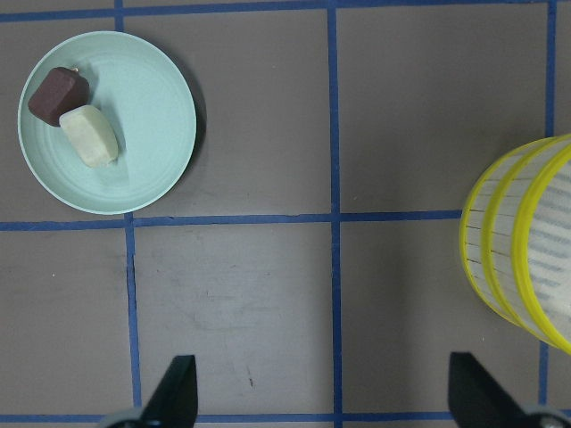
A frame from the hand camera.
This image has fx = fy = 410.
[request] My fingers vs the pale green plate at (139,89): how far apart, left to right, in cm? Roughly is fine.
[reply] Left by 18 cm.
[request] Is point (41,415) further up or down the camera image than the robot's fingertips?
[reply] Down.
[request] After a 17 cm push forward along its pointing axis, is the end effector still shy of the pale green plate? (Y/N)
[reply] Y.
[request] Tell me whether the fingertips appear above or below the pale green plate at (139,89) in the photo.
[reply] Below.
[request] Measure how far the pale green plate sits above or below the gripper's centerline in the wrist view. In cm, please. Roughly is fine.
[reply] Up by 17 cm.
